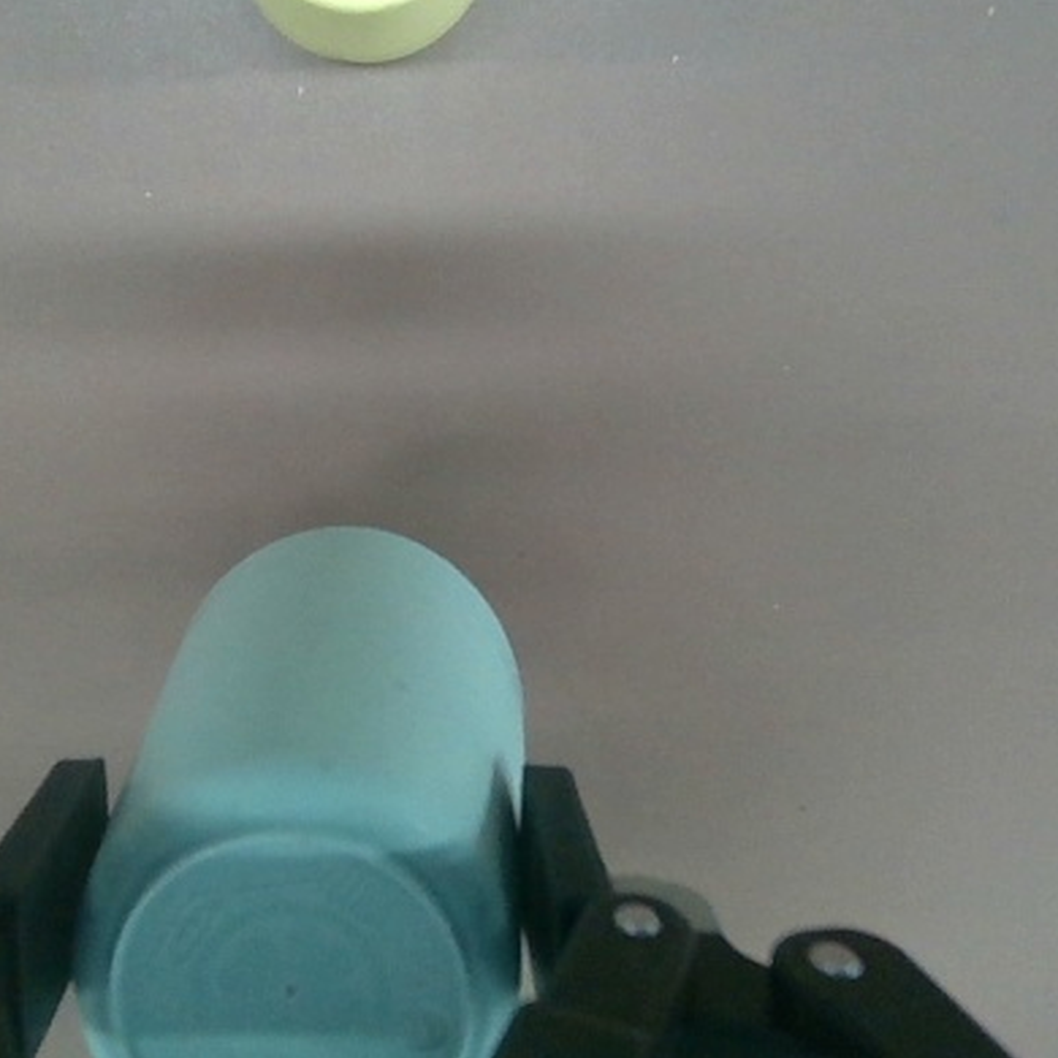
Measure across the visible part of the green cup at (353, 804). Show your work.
Actual size ≈ 5.4 cm
Edges: (118, 804), (519, 804)
Size in pixels = 519 − 118 = 401 px
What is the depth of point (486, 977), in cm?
12.4
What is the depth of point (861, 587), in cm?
36.9
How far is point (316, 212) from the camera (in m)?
0.33
